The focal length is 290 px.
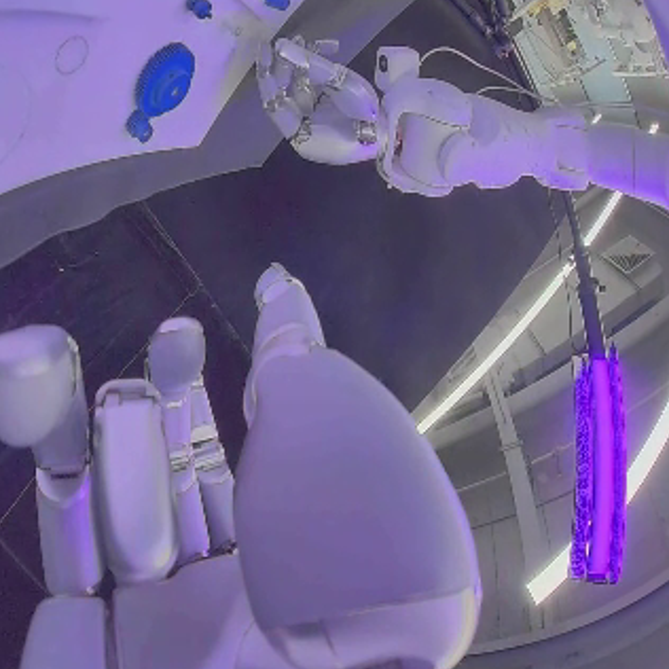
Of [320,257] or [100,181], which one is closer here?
[100,181]

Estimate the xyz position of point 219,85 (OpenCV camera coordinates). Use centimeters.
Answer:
(-12.4, -25.2, 29.2)

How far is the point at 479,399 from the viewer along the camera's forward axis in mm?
3039

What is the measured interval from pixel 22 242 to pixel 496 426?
129.13 inches

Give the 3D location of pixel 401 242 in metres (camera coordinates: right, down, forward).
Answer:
(0.213, -0.231, 0.899)

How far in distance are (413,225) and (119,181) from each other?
804mm

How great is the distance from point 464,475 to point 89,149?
309.1 cm

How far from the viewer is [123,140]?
0.695 feet

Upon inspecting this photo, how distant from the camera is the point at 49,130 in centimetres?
12.0

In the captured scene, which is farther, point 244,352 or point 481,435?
point 481,435

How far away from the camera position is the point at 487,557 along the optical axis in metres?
1.990

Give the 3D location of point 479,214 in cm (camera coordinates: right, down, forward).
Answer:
(48.0, -31.3, 88.0)

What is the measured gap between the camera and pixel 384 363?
1.063m

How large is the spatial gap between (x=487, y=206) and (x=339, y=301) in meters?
0.558

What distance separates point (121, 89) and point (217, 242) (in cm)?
70.1

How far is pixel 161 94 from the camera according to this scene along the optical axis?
19.0 cm

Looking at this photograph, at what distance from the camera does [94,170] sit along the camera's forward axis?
7.92 inches

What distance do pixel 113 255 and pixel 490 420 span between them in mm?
3223

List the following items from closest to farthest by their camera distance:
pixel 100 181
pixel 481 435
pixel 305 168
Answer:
1. pixel 100 181
2. pixel 305 168
3. pixel 481 435

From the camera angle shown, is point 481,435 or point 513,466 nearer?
point 513,466

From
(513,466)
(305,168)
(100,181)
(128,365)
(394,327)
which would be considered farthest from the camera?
(513,466)

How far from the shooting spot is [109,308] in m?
0.615

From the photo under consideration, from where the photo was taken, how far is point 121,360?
0.625 meters
